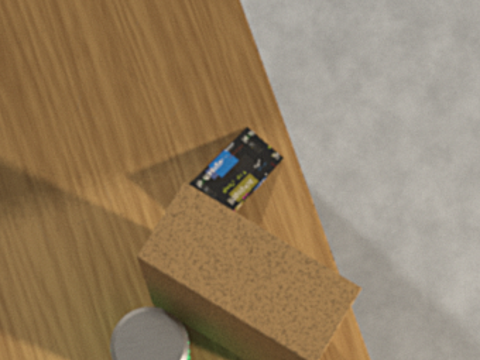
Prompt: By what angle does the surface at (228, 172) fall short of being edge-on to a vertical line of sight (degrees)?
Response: approximately 76°

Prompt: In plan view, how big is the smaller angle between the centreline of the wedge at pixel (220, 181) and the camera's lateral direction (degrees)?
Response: approximately 49°

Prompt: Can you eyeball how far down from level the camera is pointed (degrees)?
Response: approximately 75°

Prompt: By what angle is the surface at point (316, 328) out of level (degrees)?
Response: approximately 0°

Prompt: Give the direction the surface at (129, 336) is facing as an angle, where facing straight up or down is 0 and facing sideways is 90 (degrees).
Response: approximately 0°

